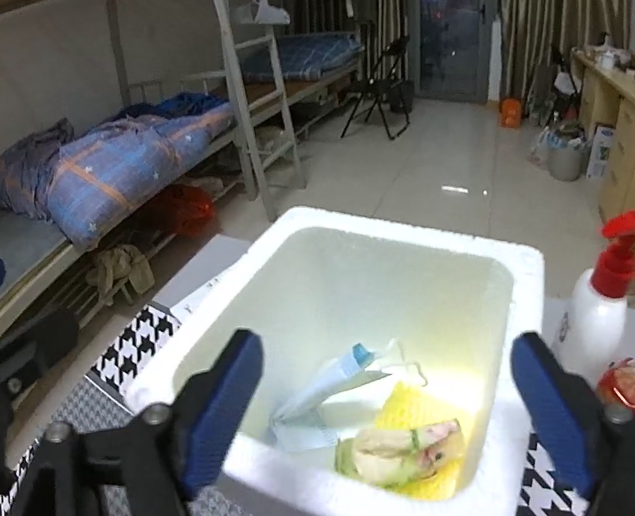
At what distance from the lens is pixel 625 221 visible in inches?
6.10

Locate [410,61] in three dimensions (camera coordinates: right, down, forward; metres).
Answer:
(0.861, -1.936, 3.349)

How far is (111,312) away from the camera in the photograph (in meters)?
1.555

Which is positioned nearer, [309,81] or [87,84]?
[87,84]

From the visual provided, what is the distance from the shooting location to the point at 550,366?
0.285 ft

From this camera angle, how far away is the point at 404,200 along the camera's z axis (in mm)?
2038

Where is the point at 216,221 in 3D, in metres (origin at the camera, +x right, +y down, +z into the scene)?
(-0.560, -0.189, 2.058)

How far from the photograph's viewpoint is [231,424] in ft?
0.311

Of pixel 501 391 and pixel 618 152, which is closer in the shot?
pixel 501 391

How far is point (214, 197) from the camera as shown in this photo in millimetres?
2062

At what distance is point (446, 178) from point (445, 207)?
340 mm

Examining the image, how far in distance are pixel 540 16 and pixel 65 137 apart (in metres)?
3.612

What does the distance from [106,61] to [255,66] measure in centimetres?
136.6

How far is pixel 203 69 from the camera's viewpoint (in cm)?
278.3

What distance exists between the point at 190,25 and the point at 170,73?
44.1cm

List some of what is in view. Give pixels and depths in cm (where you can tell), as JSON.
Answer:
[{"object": "foam box", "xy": [323, 283], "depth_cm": 27.1}, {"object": "face mask", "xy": [323, 396]}, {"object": "yellow cloth", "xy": [417, 406], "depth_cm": 23.9}, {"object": "plush toy", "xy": [404, 449]}]

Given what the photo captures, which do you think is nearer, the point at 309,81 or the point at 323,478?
the point at 323,478

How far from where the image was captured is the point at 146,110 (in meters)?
1.935
